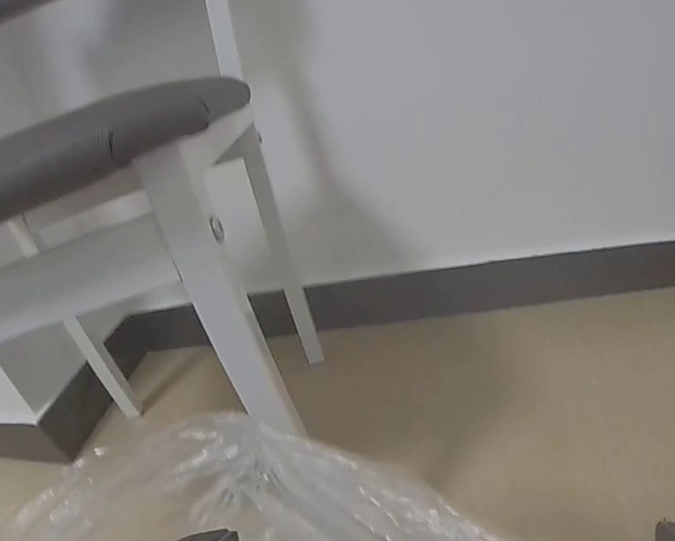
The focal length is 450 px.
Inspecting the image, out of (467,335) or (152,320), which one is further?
(152,320)

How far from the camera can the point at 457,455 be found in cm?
49.3

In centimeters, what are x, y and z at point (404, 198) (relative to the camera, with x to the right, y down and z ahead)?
(9.8, -10.9, 67.5)

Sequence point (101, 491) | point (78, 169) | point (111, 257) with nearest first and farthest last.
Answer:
point (78, 169)
point (111, 257)
point (101, 491)

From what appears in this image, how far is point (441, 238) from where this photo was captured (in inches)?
27.25

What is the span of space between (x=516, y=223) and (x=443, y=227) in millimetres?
114

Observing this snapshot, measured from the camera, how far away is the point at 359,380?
66.1 cm

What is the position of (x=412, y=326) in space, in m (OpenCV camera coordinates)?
(0.123, 0.093, 0.745)

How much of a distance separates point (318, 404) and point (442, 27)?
543mm

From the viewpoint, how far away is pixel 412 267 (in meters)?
0.72

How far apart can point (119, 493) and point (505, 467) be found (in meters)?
0.53

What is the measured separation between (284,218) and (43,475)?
58.2cm

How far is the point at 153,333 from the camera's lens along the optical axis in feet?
2.86

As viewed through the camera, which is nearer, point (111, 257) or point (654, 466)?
point (111, 257)

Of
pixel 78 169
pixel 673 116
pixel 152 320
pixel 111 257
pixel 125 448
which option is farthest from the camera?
pixel 152 320

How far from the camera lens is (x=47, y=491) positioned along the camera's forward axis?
24.32 inches

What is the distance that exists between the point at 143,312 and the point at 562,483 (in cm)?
76.6

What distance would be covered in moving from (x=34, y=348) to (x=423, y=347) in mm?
614

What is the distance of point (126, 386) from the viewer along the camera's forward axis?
718 mm

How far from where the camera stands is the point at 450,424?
0.54 meters

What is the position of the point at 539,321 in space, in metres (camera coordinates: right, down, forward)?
(0.320, 0.079, 0.667)

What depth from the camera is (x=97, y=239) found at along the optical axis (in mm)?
238
